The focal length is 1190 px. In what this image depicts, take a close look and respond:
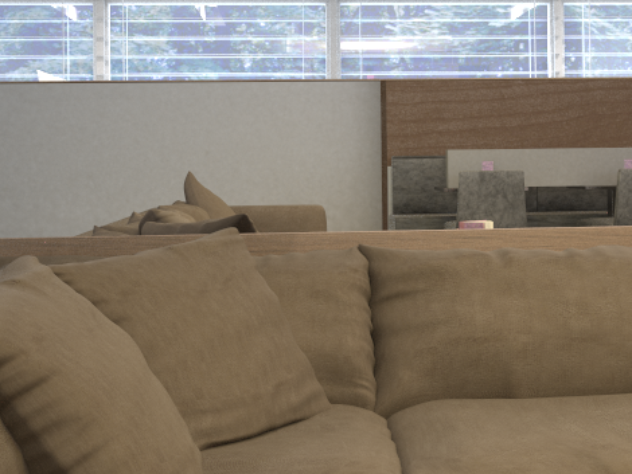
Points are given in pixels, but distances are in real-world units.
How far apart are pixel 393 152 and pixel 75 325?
114 centimetres

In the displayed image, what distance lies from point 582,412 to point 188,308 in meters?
0.69

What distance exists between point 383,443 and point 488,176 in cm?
77

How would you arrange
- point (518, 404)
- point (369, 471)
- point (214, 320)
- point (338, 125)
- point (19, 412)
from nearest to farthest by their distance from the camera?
point (19, 412)
point (369, 471)
point (214, 320)
point (518, 404)
point (338, 125)

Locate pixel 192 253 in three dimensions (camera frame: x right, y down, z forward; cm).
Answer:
(-21, 3, 206)

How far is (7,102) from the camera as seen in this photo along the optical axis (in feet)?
8.12

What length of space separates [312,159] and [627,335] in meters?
0.75

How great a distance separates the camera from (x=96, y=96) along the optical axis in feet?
8.13

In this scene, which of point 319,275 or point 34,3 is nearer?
point 319,275

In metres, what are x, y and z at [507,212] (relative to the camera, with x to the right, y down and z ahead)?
(0.41, -0.05, 2.52)

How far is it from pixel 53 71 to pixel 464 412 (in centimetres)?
748

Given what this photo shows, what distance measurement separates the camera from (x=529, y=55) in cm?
910

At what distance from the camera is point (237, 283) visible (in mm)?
2053

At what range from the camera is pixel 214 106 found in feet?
8.16

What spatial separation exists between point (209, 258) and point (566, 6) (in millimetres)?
7556

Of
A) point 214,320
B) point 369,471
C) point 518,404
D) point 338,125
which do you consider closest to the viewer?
point 369,471

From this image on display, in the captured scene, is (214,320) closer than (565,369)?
Yes

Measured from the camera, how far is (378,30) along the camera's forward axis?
9.06 meters

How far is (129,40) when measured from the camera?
9.02m

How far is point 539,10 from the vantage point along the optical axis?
9080 mm

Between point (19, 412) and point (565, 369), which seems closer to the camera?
point (19, 412)

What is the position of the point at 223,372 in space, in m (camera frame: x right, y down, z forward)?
(-0.14, 0.21, 1.91)

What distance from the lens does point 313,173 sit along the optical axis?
2.50 meters
